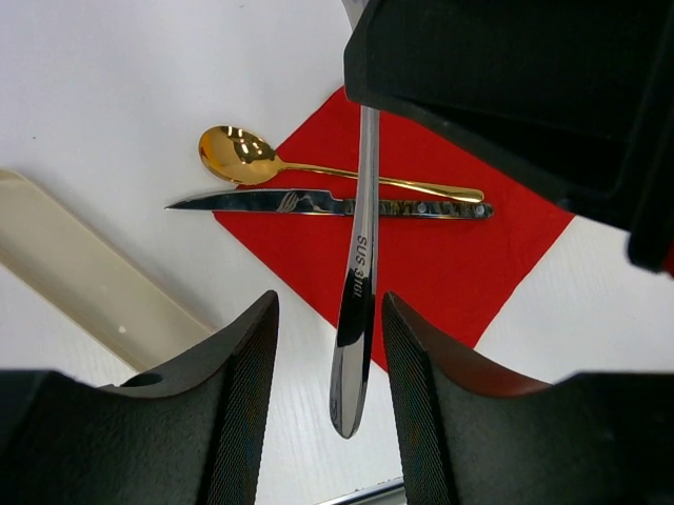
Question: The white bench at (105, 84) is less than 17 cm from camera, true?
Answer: no

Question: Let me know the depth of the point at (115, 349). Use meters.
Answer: approx. 0.256 m

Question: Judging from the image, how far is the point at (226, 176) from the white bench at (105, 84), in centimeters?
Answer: approx. 10.7 cm

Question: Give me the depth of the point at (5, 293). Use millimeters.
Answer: approx. 254 mm

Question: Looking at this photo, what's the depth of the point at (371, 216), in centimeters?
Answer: approx. 11.7 cm

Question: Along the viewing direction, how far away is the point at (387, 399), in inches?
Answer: approx. 11.5 in

